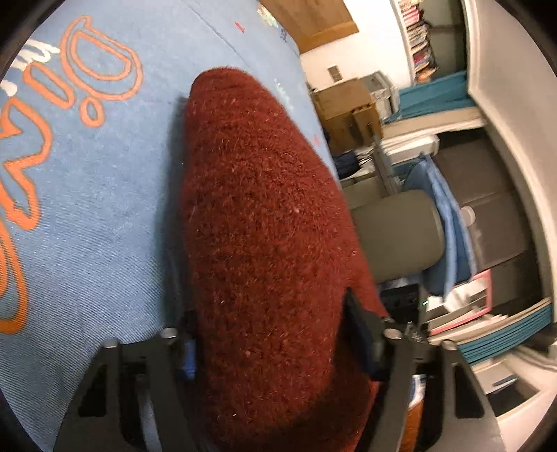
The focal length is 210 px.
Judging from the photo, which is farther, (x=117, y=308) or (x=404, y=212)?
(x=404, y=212)

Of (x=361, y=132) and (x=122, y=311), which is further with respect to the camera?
(x=361, y=132)

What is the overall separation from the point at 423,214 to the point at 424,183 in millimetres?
164

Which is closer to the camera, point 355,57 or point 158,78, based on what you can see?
point 158,78

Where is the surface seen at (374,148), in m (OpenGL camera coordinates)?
(0.750, 0.669, -1.474)

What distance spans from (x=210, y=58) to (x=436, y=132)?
7.349 ft

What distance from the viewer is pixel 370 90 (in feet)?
4.51

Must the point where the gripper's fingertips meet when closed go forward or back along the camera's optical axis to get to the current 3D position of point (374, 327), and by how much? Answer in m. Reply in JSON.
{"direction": "back", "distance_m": 0.055}

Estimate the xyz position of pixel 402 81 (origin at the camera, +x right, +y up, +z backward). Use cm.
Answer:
(117.9, 146.5, -139.9)

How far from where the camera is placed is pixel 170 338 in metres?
0.07

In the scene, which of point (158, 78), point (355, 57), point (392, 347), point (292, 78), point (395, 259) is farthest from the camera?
point (355, 57)

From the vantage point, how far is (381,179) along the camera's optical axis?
1406 millimetres

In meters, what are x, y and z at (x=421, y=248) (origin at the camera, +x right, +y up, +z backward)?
(0.683, -0.071, -0.865)

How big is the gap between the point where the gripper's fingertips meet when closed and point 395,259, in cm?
100.1

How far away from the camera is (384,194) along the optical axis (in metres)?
1.42

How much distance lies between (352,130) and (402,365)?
6.384 ft

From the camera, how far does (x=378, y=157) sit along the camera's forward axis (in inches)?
56.74

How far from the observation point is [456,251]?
2.434 feet

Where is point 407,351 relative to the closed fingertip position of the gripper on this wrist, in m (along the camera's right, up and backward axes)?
(0.047, -0.008, 0.071)

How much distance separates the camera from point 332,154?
1.79 metres

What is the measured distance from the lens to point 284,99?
0.43m

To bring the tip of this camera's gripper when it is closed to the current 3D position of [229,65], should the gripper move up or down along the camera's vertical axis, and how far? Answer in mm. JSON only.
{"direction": "up", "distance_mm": 284}

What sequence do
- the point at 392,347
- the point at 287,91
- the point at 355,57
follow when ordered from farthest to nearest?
1. the point at 355,57
2. the point at 287,91
3. the point at 392,347

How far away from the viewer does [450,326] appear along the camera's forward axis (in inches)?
30.59

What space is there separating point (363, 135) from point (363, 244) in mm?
1118

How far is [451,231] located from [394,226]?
0.30m

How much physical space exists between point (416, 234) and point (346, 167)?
985 millimetres
